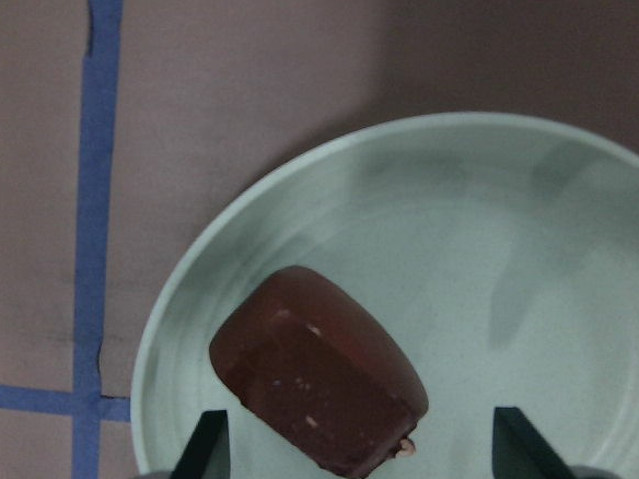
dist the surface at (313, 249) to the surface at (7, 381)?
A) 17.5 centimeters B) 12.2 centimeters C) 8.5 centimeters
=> B
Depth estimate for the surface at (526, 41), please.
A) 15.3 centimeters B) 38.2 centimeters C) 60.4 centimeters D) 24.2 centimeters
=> A
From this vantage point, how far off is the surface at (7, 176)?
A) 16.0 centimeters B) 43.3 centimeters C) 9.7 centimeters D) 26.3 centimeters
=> A
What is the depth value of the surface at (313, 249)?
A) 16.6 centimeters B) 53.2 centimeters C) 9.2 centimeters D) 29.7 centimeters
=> A
